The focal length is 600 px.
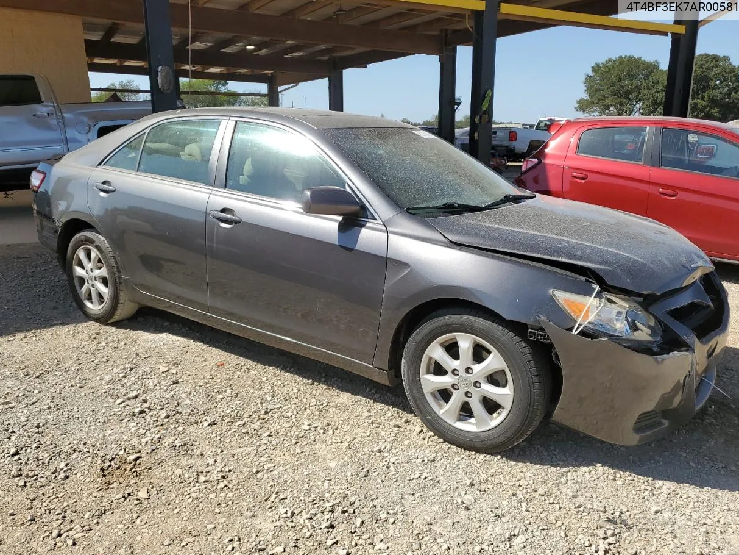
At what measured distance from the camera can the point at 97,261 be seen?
4.40 meters

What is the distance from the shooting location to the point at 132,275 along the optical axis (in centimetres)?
417

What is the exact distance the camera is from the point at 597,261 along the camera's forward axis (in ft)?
9.05

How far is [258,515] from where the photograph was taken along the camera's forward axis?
248 centimetres

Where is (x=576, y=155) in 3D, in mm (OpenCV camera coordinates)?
(2333, -1373, 6815)

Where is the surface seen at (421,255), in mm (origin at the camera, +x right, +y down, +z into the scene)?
(253, -106, 2949)

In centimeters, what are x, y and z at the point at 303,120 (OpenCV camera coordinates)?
(-40, -94, 360)

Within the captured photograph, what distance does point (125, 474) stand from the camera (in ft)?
8.99

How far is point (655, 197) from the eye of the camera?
6240 millimetres

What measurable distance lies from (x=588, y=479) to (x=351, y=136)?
2.25 m

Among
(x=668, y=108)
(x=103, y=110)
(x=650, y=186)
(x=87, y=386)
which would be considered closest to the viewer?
(x=87, y=386)

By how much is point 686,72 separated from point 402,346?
10.7 m

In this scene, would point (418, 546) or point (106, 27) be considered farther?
point (106, 27)

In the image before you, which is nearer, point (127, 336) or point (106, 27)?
point (127, 336)

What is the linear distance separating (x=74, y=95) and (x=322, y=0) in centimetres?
513

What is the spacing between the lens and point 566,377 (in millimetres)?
2685

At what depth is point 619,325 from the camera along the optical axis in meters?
2.63

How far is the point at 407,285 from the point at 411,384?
20.2 inches

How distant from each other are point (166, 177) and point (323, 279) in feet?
4.92

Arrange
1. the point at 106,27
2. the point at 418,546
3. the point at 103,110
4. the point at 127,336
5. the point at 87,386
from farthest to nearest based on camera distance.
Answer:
the point at 106,27 > the point at 103,110 > the point at 127,336 > the point at 87,386 > the point at 418,546

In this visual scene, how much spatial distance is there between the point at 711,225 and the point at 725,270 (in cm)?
89

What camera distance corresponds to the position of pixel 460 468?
9.38 ft
